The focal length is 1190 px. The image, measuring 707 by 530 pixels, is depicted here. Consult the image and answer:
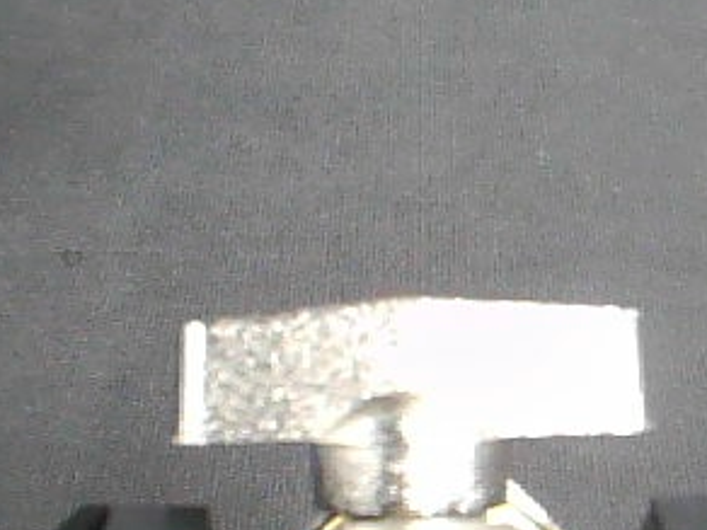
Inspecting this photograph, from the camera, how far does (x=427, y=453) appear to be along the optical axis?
0.112 meters

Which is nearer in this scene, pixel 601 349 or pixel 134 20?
pixel 601 349

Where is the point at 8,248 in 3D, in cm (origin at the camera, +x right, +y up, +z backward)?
(-14.7, 0.7, -52.1)

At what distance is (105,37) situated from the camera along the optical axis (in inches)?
24.56

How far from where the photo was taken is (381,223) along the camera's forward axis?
1.721 ft

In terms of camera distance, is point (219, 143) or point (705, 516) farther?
point (219, 143)

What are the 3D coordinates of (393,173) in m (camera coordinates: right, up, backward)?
(0.019, 0.043, -0.552)

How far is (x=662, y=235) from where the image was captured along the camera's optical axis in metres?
0.529

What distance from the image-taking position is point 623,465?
0.442 metres

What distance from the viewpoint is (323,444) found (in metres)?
0.113

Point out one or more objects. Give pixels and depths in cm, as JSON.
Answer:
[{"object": "silver T-handle", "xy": [410, 412], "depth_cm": 11.2}]

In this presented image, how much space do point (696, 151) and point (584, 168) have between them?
0.186ft

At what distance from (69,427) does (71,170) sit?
148 mm

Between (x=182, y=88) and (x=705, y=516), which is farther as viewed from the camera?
(x=182, y=88)

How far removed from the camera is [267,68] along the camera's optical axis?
0.606 metres

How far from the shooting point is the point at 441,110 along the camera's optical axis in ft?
1.918

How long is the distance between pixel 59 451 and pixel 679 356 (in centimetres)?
24.4

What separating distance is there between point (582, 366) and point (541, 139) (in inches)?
18.28
